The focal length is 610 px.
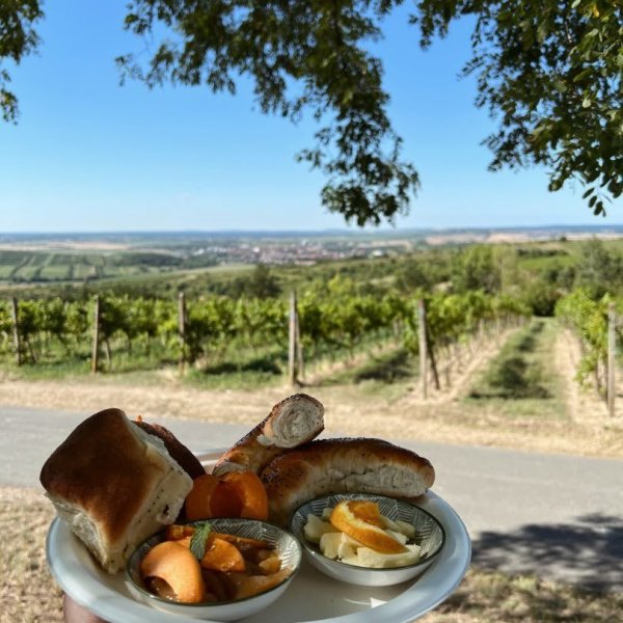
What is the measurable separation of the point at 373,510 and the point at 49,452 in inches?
259

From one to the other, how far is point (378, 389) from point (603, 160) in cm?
894

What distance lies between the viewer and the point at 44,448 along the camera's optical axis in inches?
281

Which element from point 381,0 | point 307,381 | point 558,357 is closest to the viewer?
point 381,0

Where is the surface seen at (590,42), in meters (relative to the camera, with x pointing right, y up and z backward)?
(1.00, 0.97, -2.19)

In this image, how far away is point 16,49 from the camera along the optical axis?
5.50 metres

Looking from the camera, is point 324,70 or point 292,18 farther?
point 292,18

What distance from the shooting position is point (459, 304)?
53.0 ft

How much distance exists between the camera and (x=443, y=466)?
6609mm

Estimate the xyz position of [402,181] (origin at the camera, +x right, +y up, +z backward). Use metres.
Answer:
(0.84, 1.20, -5.61)

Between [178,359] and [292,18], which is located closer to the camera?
[292,18]

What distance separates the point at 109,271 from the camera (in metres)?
20.2

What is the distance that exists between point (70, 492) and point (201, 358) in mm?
13350

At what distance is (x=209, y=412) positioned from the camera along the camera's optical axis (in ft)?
30.0

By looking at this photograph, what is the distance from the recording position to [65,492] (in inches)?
47.3

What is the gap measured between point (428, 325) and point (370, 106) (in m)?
7.94

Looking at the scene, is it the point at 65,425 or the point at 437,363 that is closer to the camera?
the point at 65,425

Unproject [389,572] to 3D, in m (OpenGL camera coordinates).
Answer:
(0.15, -0.48, -1.13)

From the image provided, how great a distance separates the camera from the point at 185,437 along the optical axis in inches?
306

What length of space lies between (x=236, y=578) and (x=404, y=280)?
6685 cm

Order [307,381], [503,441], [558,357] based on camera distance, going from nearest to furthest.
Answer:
[503,441]
[307,381]
[558,357]

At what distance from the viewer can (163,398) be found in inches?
403

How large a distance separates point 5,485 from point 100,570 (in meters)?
5.28
